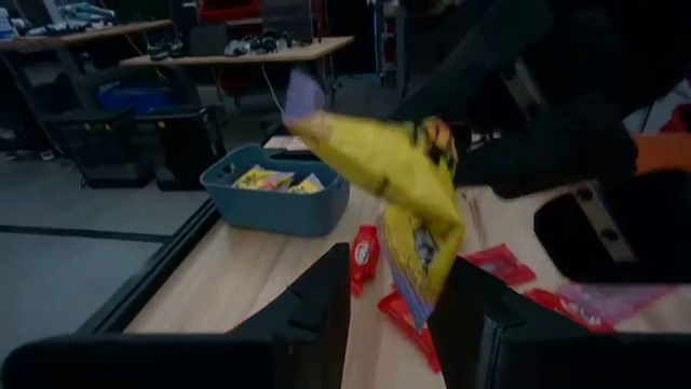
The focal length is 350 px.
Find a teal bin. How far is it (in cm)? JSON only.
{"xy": [283, 205], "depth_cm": 45.7}
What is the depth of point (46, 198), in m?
2.517
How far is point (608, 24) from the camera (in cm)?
12.2
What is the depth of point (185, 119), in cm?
219.7
